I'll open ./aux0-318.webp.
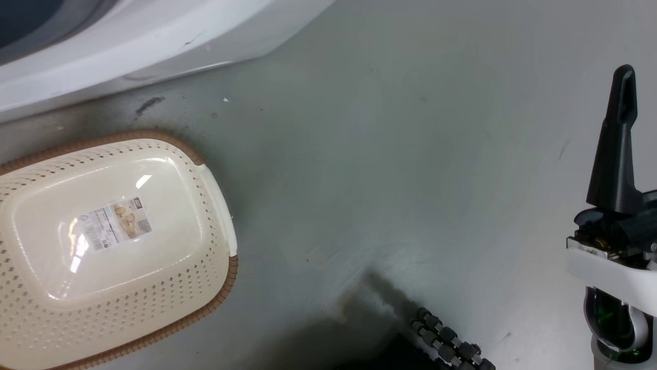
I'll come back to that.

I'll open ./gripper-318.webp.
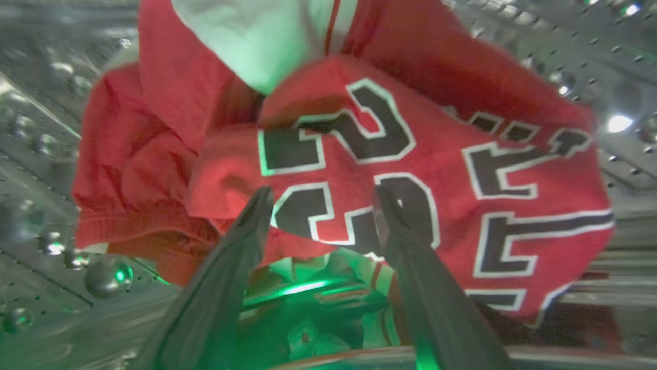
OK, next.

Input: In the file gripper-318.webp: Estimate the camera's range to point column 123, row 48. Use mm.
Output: It's about 164 millimeters away.
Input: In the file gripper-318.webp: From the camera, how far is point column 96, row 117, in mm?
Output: Approximately 148 millimeters.
